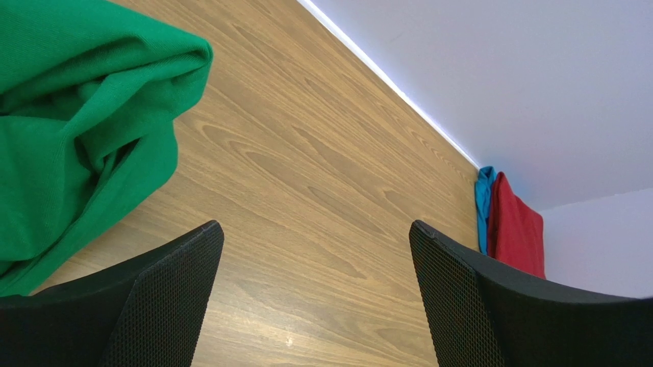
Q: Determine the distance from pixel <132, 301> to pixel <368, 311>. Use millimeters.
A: 409 mm
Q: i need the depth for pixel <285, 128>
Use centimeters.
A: 45.2 cm
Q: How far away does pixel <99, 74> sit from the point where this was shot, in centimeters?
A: 16.1 cm
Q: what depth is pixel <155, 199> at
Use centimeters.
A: 31.8 cm
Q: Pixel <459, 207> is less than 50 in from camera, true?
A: yes
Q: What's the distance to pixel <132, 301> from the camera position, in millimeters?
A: 82 mm
